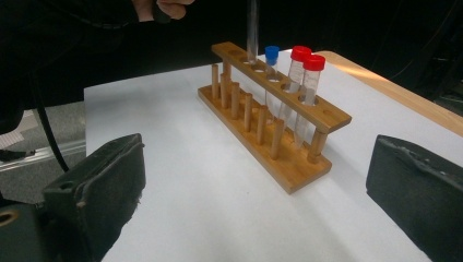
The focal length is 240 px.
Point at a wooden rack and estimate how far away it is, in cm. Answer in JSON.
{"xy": [296, 166], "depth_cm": 28.2}
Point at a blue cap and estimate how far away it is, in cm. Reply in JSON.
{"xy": [272, 49], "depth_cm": 28.1}
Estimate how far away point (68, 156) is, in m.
1.14
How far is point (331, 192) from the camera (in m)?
0.27
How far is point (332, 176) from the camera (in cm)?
29.0
